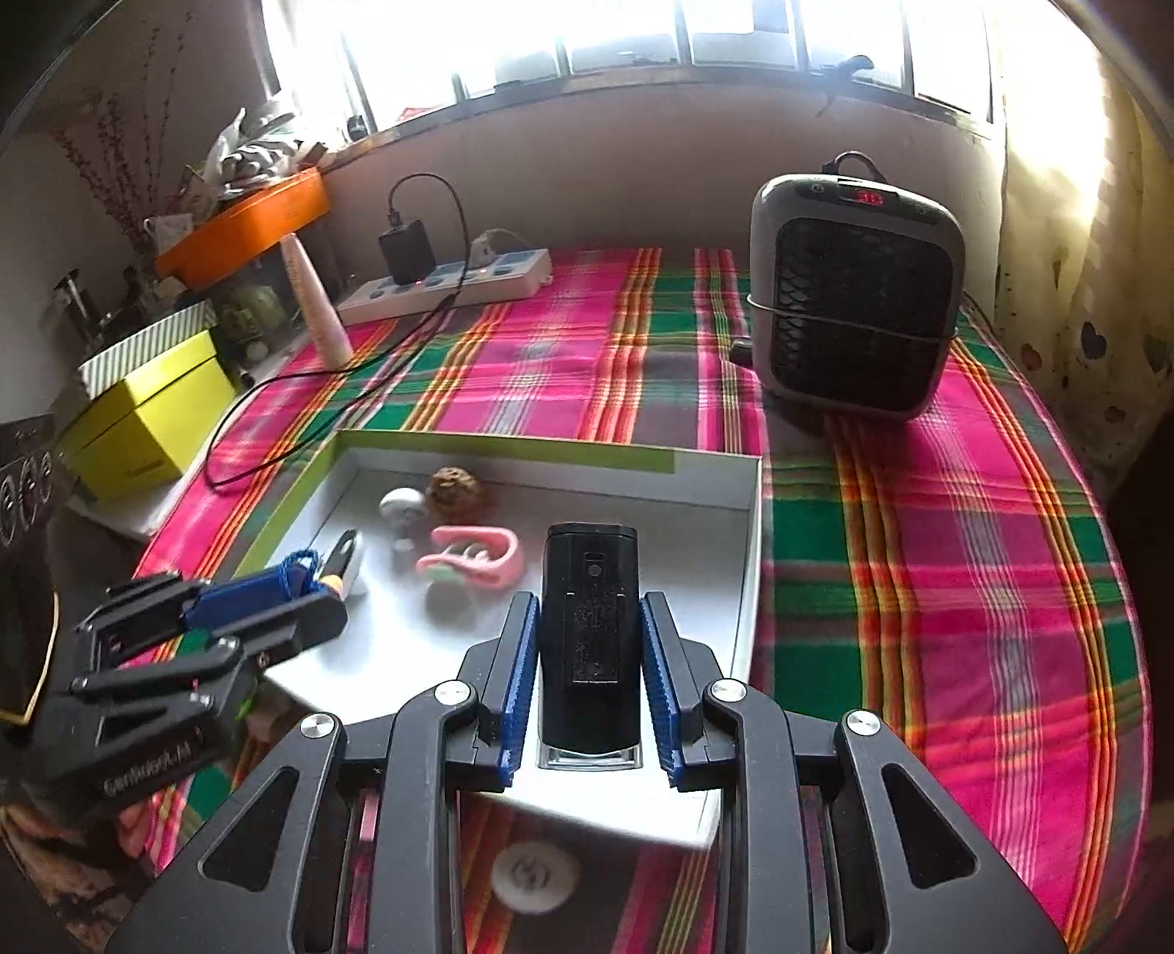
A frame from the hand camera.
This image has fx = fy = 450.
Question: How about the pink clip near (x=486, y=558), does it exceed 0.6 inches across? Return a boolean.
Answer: True

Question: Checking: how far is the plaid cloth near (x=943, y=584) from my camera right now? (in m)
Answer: 0.155 meters

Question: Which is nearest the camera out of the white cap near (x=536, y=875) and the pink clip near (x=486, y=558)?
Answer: The white cap

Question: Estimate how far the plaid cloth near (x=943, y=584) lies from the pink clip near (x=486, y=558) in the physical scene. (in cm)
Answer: 21.0 centimeters

